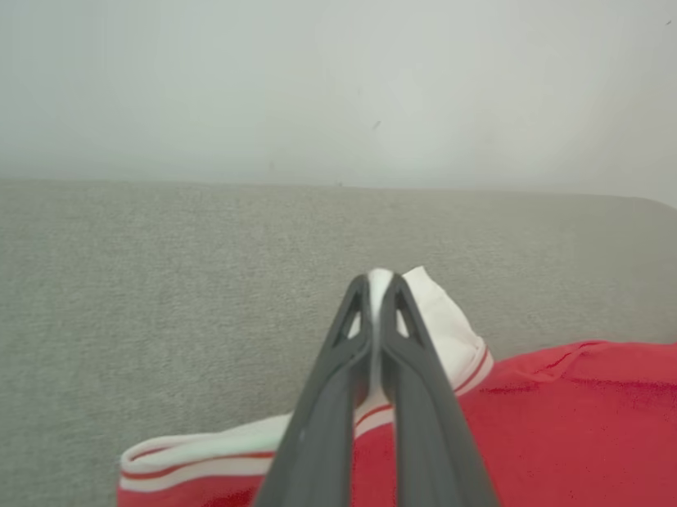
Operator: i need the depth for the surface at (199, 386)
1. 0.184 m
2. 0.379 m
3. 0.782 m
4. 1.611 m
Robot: 1.
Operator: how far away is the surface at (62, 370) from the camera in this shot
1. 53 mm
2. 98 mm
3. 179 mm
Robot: 3.
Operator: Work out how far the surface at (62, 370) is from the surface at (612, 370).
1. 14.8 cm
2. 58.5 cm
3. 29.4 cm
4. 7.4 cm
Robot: 3.
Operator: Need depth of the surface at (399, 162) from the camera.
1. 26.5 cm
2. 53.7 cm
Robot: 2.
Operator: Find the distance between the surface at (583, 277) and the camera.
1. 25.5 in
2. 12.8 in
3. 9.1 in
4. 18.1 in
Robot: 2.
